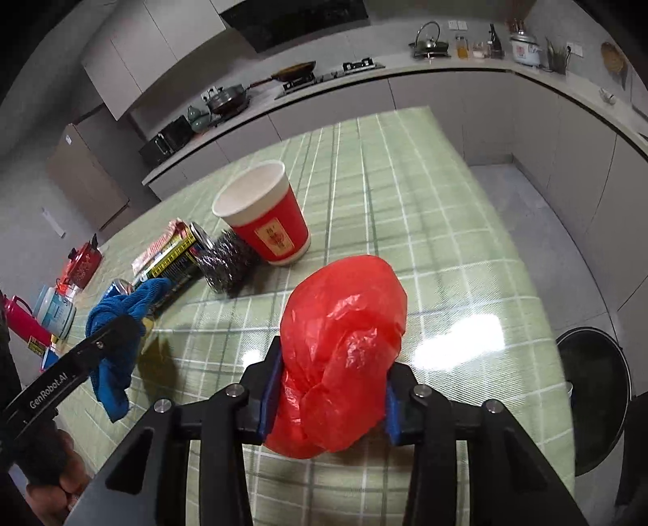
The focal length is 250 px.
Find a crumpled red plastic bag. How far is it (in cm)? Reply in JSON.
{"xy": [344, 336], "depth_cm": 8.9}
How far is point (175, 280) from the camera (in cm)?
26.5
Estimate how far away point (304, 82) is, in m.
1.334
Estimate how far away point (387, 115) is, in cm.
39.0
